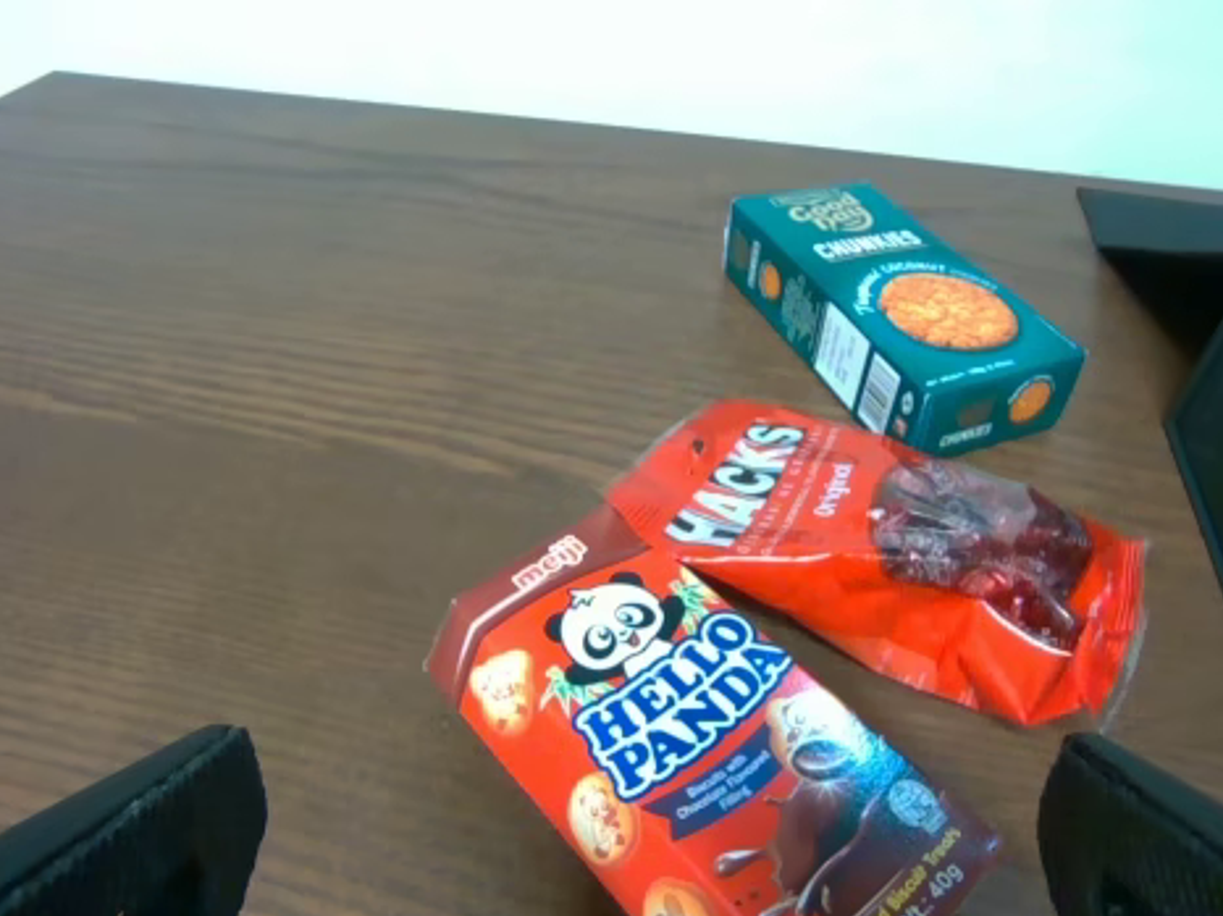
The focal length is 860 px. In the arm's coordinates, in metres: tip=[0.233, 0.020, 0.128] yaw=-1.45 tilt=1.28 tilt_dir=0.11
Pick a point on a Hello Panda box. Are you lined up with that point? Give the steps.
Hello Panda box: at (694, 749)
Going straight down, the gripper lands: below the image
Gap right in the image ≈ 0.016 m
Gap up in the image ≈ 0.058 m
Image right, in the arm's axes = (cos(yaw), sin(yaw)) = (cos(-1.45), sin(-1.45)) = (0.121, -0.993)
Image up, in the arm's axes = (-sin(yaw), cos(yaw)) = (0.993, 0.121)
Move = gap right × image right + gap up × image up = 0.016 × (0.121, -0.993) + 0.058 × (0.993, 0.121) = (0.060, -0.009) m
Target = tip + move = (0.233, 0.020) + (0.060, -0.009) = (0.293, 0.011) m
Length of the move = √(0.060² + (-0.009)²) = 0.061 m
Lined up (within 0.02 m)? 0.061 ≥ 0.02, so no
